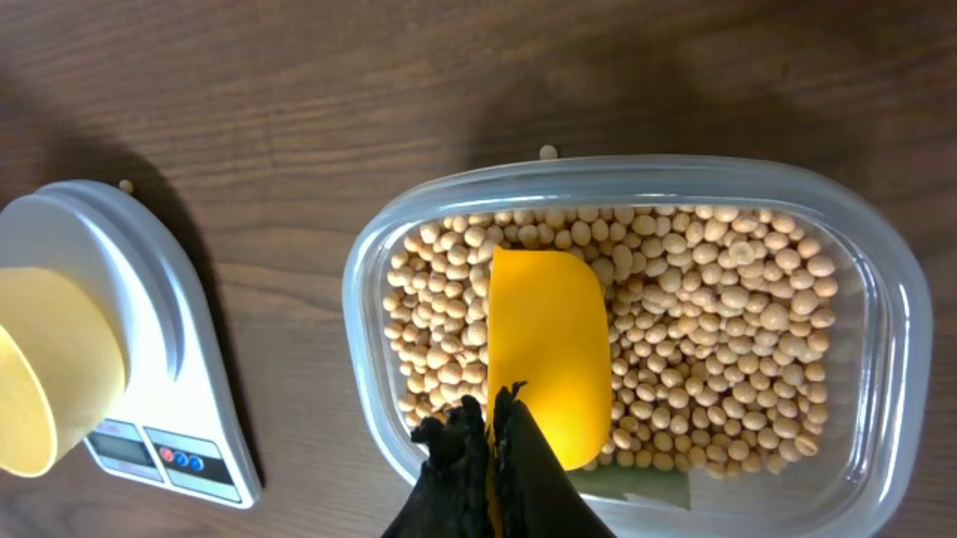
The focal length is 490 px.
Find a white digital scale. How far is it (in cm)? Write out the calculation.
Pixel: (168, 443)
Endpoints: (57, 183), (207, 499)
Size in the image = √((207 - 57)² + (499 - 183)²) = 350 px
True size ≈ 22.3 cm
Depth = focal length × true size / size in the image = 490 × 22.3 / 350 = 31.2 cm
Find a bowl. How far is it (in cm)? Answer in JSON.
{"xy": [832, 498], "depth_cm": 13.4}
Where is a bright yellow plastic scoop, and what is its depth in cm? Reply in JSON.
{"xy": [549, 353], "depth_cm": 11.9}
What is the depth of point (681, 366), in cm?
16.7
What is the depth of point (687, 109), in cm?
17.6
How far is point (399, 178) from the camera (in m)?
0.23
